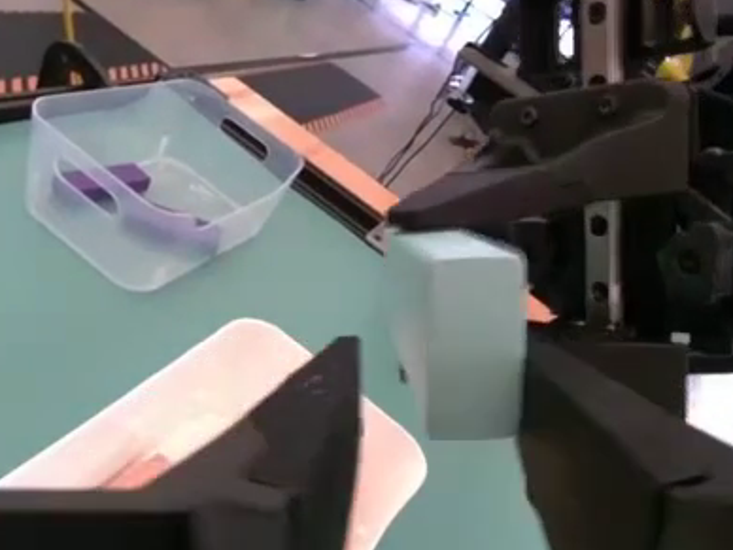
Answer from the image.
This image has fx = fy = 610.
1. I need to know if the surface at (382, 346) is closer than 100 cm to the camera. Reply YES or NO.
YES
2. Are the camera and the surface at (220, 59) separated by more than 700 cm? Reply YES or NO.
NO
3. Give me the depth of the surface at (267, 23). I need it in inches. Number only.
150.2
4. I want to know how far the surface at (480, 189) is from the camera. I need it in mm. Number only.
140
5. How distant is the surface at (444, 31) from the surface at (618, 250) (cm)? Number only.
565.8
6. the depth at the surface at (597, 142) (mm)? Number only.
145
